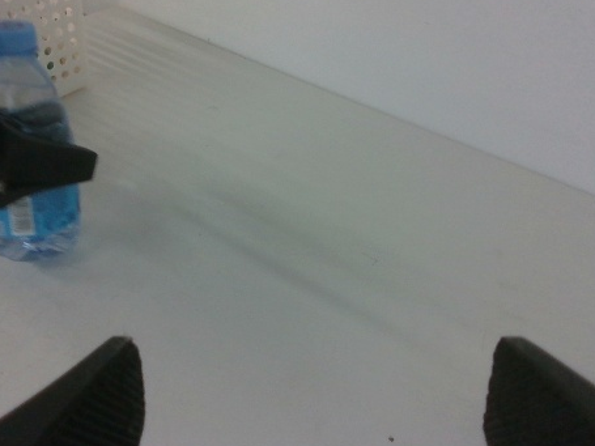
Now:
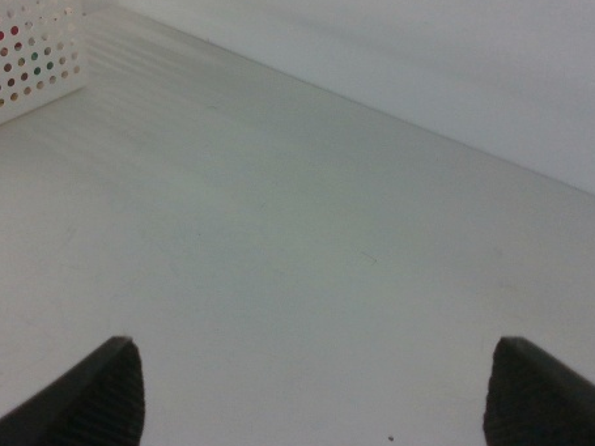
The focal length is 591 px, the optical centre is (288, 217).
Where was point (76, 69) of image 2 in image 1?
[76, 69]
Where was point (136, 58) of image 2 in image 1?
[137, 58]
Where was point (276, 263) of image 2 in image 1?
[276, 263]
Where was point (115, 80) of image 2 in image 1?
[116, 80]
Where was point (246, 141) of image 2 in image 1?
[246, 142]
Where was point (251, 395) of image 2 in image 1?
[251, 396]
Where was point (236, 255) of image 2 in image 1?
[236, 255]
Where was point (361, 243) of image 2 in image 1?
[362, 244]
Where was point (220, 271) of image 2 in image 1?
[220, 271]
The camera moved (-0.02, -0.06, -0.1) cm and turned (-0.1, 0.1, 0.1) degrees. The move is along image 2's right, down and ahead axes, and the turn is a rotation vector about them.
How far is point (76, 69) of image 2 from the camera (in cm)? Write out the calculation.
Match in image 1: (76, 69)
Lens distortion: small
With the camera's turn undone = (76, 69) rotated by (0.1, -0.1, -0.1) degrees = (74, 68)
Shift in x = 74 − 76 = -2 px, too small to triangulate
Depth by eye ≈ 64.7 cm
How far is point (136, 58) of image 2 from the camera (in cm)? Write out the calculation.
Match in image 1: (137, 58)
Lens distortion: small
With the camera's turn undone = (137, 58) rotated by (0.1, -0.1, -0.1) degrees = (136, 57)
Shift in y = 57 − 58 = -1 px, too small to triangulate
Depth by eye ≈ 72.7 cm
